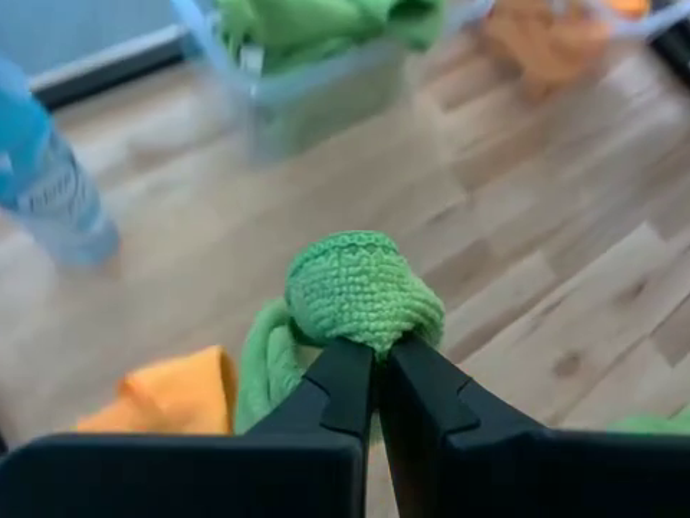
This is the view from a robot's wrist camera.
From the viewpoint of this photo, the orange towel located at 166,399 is 13.5 in away.
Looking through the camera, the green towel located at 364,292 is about 3.9 in away.
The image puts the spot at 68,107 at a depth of 17.2 in.
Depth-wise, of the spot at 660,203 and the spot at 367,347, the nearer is the spot at 367,347.
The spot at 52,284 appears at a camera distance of 15.3 in.
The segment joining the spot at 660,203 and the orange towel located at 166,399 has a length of 22.7 in.
